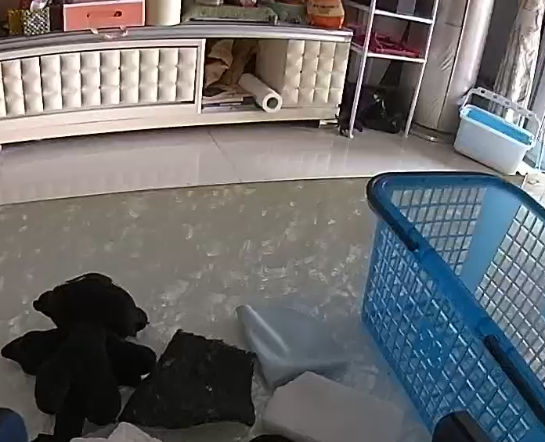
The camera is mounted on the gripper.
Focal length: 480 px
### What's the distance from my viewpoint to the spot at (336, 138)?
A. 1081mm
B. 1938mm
B

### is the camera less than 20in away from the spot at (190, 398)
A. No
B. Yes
B

